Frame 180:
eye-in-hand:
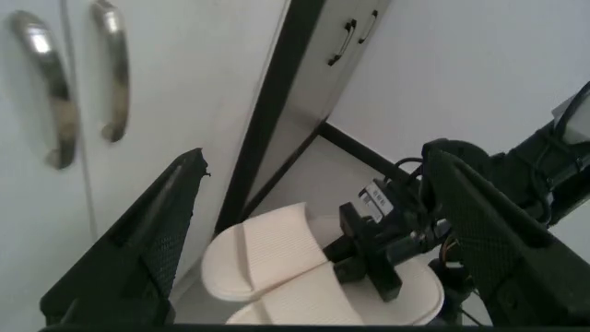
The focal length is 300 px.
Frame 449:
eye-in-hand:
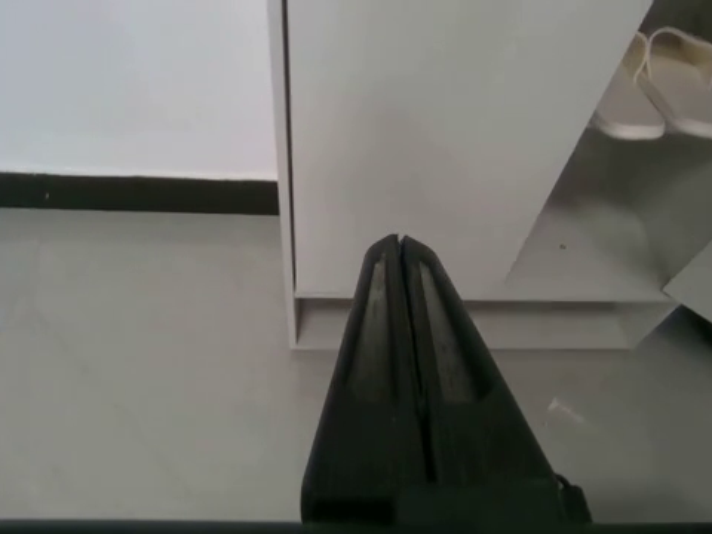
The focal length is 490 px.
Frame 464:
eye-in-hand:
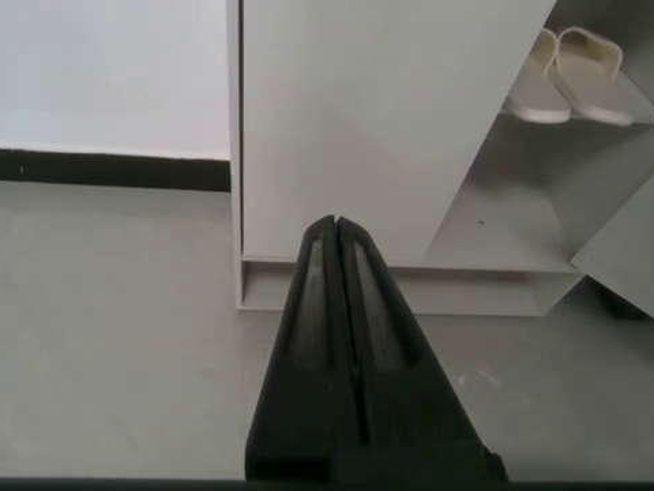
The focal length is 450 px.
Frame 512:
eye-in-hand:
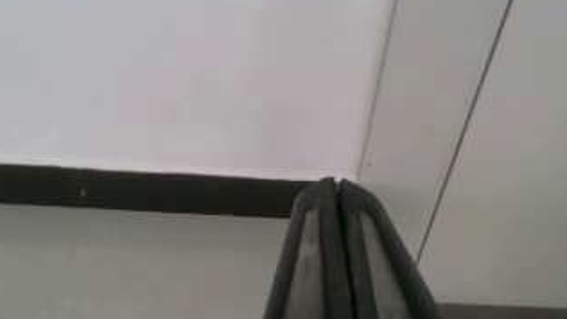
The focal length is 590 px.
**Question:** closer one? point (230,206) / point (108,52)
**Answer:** Point (108,52).

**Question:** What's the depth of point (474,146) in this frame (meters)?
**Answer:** About 0.466 m.

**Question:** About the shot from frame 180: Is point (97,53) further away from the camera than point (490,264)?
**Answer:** Yep.

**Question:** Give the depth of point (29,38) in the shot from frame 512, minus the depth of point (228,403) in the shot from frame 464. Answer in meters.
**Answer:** 0.108 m.

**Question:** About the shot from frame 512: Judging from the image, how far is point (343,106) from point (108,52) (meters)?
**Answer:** About 0.288 m.

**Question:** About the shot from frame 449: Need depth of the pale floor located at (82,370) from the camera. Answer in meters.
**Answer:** About 0.598 m.

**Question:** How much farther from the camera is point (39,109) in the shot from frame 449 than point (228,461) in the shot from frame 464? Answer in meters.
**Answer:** 0.102 m.

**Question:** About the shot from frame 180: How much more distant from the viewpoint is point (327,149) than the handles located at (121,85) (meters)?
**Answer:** About 1.069 m.

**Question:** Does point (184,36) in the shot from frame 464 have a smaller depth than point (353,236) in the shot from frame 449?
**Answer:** Nope.

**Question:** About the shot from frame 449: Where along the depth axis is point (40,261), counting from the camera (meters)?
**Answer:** About 0.683 m.

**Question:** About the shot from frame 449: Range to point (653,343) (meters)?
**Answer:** About 0.696 m.

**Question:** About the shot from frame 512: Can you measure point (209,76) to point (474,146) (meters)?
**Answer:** About 0.355 m.

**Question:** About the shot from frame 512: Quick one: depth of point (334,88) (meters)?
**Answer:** About 0.728 m.

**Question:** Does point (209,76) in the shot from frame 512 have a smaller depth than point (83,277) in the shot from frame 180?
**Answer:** Nope.

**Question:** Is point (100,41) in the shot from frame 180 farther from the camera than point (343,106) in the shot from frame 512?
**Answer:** Nope.

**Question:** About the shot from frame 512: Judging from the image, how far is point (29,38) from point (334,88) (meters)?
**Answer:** About 0.356 m.

